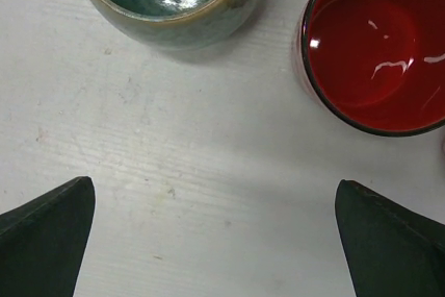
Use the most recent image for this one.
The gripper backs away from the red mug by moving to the left.
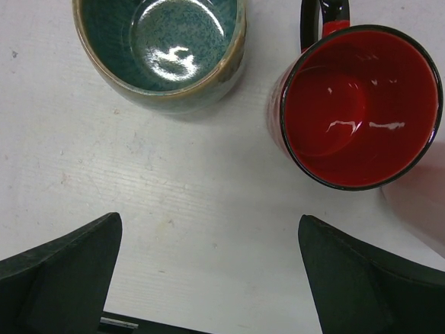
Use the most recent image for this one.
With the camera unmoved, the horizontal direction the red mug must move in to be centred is left.
